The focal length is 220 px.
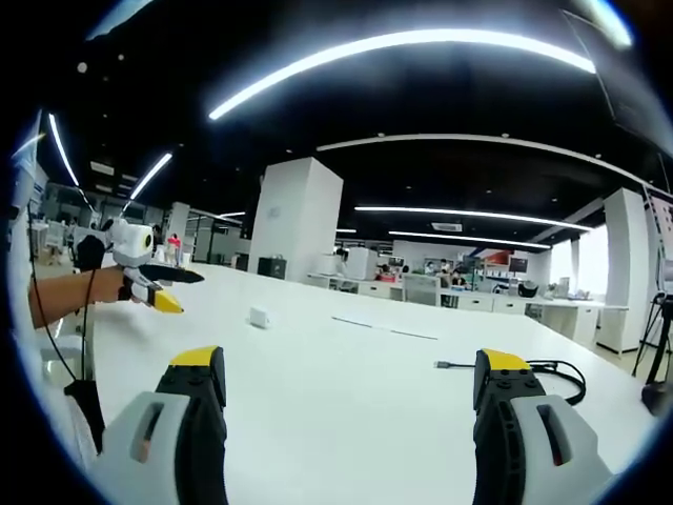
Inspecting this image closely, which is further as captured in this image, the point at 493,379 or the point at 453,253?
the point at 453,253

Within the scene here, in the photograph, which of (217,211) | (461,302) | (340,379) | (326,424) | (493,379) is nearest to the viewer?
(493,379)

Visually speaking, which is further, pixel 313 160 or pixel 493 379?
pixel 313 160

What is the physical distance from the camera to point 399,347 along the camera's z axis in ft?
1.360

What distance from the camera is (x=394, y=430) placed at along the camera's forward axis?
15.9 centimetres

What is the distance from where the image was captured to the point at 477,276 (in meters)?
5.118

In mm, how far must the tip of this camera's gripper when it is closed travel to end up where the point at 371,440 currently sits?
108

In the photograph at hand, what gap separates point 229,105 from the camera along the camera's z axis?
1951 millimetres

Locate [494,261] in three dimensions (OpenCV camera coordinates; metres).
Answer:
(3.900, 0.127, 5.028)

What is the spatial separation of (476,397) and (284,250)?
346.4 cm

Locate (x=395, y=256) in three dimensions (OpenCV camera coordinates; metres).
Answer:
(1.198, -0.013, 5.589)

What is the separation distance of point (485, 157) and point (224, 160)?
15.527ft

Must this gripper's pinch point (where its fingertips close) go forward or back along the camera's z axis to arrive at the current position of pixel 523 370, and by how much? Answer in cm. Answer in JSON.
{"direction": "back", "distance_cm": 6.2}

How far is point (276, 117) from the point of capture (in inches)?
100.78

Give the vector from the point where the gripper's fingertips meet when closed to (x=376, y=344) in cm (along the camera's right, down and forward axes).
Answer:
(4.6, 12.5, 30.1)

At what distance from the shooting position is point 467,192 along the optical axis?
3933 mm

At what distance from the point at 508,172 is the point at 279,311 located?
3.989m

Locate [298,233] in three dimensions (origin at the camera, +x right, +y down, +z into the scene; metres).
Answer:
(-0.774, -0.361, 3.312)

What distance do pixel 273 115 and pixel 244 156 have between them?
1397 millimetres

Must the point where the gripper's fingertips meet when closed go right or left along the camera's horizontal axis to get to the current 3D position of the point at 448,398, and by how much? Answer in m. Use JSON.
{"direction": "right", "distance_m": 0.114}

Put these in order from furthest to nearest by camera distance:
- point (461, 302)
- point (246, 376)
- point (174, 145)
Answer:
point (174, 145)
point (461, 302)
point (246, 376)

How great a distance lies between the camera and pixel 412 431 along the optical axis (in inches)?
6.13

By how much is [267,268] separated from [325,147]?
6.932ft

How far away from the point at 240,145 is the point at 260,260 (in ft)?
6.879

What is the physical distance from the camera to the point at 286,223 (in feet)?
11.232

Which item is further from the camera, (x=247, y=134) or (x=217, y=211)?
(x=217, y=211)

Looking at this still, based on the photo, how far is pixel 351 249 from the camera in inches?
116.60
